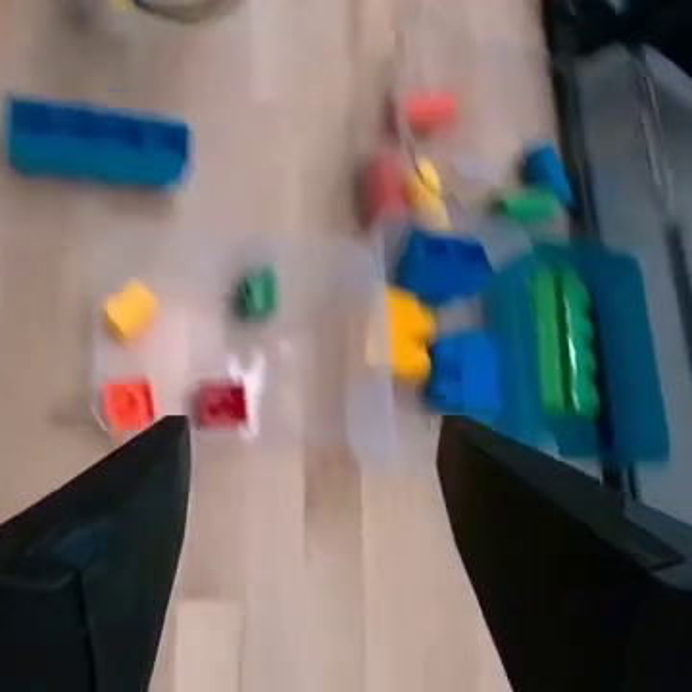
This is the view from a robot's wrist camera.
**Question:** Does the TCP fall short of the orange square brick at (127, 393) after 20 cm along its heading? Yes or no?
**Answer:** Yes.

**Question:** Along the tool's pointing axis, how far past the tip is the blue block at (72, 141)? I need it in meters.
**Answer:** 0.36 m.

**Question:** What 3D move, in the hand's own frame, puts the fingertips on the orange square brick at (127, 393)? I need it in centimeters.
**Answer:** 10 cm left, 12 cm down and 30 cm forward.

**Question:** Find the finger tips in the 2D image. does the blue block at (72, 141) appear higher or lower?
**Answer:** Higher.

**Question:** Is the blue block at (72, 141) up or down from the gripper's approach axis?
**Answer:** Up.

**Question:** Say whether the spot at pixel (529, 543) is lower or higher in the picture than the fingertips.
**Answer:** Lower.

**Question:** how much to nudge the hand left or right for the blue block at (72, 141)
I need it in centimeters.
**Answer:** 14 cm left.

